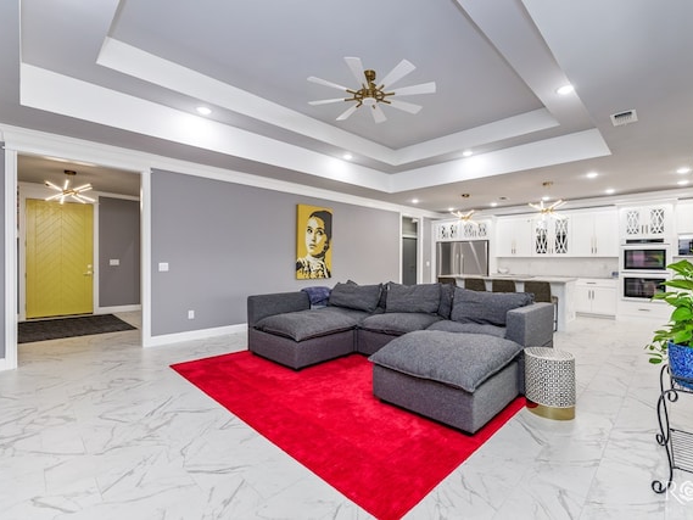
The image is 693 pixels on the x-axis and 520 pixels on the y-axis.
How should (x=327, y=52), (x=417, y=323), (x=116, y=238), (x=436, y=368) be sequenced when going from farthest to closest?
(x=116, y=238) → (x=417, y=323) → (x=327, y=52) → (x=436, y=368)

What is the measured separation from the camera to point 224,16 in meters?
2.85

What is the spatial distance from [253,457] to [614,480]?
201 cm

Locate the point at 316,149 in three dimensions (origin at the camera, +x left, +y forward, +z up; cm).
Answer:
(45, 544, 166)

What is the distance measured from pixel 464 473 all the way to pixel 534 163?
14.5 ft

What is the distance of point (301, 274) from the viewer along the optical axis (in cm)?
648

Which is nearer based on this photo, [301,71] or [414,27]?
[414,27]

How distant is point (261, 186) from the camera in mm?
5948

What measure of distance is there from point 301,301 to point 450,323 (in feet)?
6.66

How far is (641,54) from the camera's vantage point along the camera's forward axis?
2475 millimetres

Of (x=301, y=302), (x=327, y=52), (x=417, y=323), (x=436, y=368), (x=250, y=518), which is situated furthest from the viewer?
(x=301, y=302)

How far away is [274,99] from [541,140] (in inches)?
141

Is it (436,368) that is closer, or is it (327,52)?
(436,368)

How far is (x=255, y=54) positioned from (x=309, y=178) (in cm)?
258

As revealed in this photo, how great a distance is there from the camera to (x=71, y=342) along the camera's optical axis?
5124mm

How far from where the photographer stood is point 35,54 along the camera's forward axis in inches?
123

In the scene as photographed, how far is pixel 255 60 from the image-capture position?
11.3 ft

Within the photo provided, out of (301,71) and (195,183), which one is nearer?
(301,71)

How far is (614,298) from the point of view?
690 cm

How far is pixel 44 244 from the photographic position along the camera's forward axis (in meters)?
7.40

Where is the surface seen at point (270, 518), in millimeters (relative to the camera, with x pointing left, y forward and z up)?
(347, 1679, -1190)

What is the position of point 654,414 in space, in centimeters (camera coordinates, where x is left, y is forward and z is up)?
(-234, 269, -117)

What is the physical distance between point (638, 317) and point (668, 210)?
2.03 metres
